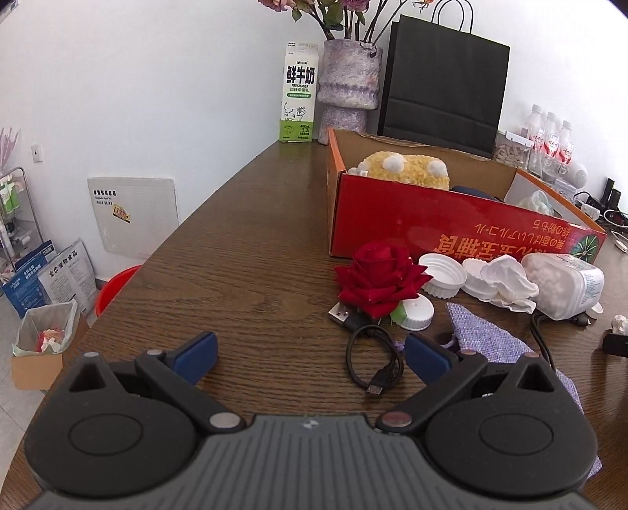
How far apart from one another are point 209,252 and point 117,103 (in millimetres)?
848

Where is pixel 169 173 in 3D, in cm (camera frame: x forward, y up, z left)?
(79.7, 27.5, 43.6)

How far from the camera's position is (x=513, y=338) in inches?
5.91

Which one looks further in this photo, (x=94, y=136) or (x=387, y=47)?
(x=94, y=136)

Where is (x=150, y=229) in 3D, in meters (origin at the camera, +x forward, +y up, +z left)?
(0.920, 0.116, 0.568)

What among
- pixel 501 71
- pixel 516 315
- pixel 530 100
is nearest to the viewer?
pixel 516 315

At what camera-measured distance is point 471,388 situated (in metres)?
0.07

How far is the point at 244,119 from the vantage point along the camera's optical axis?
2.244 feet

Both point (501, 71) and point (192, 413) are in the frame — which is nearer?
point (192, 413)

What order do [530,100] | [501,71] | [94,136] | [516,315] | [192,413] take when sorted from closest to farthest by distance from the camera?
[192,413]
[516,315]
[501,71]
[530,100]
[94,136]

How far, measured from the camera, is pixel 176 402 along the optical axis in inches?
2.56

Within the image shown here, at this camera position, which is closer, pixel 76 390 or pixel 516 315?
pixel 76 390

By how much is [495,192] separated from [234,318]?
0.46m

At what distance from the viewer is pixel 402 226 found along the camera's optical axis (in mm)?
217

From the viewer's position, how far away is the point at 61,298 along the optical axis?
879 millimetres

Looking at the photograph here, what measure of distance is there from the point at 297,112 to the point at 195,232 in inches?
17.22

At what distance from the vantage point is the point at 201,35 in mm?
557

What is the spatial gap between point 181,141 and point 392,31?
2.057 ft

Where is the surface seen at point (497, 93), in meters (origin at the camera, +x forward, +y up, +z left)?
(0.450, 0.356, -0.393)

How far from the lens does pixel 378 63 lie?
19.36 inches

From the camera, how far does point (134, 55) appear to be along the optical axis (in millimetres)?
586

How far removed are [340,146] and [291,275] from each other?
25.7 cm

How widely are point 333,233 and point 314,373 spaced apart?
0.11m
